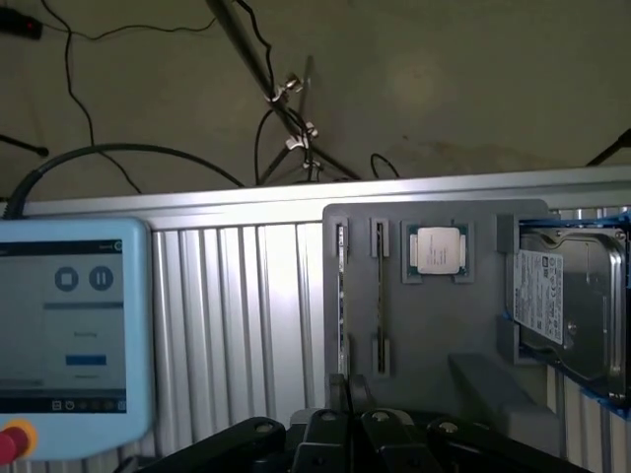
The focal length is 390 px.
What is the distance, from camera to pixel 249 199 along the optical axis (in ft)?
1.265

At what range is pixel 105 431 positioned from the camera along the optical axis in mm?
361

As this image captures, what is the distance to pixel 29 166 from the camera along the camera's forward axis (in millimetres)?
1282

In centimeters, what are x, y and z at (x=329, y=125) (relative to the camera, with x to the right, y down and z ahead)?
(4.7, -36.3, 122.0)

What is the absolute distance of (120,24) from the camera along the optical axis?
125.9cm

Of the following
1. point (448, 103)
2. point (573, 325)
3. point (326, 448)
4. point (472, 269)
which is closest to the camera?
point (326, 448)

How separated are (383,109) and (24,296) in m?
1.082

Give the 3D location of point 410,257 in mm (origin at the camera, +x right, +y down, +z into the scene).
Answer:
(89, 15, 359)

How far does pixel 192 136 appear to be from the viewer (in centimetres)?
124.0

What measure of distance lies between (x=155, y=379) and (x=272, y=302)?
0.481 feet

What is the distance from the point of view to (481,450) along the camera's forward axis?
0.090 m

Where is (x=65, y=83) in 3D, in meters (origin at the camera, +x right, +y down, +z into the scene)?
(-0.827, -0.524, 1.272)

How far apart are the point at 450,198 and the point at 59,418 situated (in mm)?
427

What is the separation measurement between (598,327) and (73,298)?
425 millimetres

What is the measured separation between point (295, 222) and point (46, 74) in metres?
1.359

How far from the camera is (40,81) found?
127.8 centimetres

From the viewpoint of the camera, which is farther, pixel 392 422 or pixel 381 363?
pixel 381 363

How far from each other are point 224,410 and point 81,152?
0.320 m

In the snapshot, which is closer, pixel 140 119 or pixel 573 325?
pixel 573 325

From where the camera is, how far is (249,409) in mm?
387

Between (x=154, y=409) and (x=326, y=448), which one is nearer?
(x=326, y=448)

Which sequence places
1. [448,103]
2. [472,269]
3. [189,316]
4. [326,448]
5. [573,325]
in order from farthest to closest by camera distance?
[448,103]
[189,316]
[472,269]
[573,325]
[326,448]

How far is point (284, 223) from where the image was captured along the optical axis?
1.267 ft
